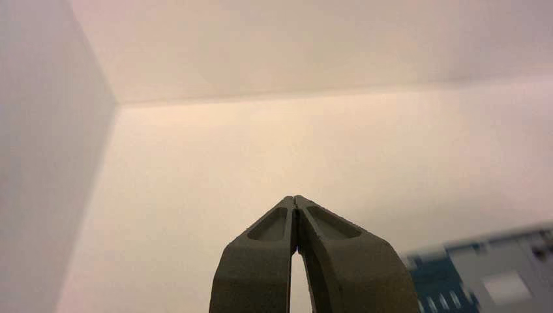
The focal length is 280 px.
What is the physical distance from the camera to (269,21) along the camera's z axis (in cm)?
50.1

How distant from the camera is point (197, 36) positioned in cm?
51.0

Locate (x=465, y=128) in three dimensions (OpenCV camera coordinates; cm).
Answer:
(40.3, -6.1, 59.4)

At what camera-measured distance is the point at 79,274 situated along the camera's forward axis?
420 millimetres

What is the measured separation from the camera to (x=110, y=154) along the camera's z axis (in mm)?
552

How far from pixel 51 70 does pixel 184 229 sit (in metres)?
0.31

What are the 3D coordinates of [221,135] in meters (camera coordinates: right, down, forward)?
(-0.111, -0.045, 0.581)

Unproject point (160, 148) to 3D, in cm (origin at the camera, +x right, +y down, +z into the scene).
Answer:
(-22.9, -1.7, 56.1)

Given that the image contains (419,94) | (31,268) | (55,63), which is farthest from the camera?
(419,94)

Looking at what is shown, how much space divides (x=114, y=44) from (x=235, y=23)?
8.72 inches

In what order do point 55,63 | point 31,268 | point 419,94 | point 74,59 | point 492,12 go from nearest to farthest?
point 31,268, point 55,63, point 74,59, point 492,12, point 419,94

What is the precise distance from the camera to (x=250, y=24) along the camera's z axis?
1.647ft

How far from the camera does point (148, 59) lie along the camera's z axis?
0.54 metres

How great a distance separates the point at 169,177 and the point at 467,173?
0.56 m

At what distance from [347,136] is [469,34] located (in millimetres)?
319

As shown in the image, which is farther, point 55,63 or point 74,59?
point 74,59

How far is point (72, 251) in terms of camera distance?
1.447 feet

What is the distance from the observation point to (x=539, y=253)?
351 millimetres

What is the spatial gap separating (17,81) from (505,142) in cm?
83.0

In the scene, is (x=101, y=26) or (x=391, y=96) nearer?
(x=101, y=26)

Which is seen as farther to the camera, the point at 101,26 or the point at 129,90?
the point at 129,90

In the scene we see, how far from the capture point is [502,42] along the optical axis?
23.19 inches

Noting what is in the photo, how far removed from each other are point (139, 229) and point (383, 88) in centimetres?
58.0
